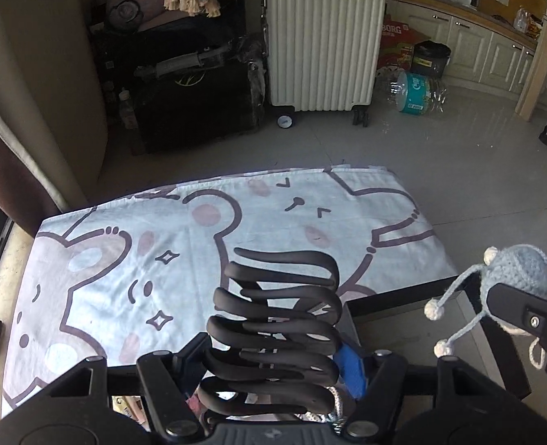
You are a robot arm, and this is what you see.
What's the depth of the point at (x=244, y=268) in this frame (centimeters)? About 13.6 centimeters.
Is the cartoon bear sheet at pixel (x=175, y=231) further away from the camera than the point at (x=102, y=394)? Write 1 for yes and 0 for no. 1
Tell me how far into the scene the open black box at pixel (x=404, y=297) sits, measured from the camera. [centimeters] About 32.6 centimeters.
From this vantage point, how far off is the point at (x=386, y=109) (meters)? About 1.127 meters.
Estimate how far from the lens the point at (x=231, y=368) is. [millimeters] About 112 millimeters.
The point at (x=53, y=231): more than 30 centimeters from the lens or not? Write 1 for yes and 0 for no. 1
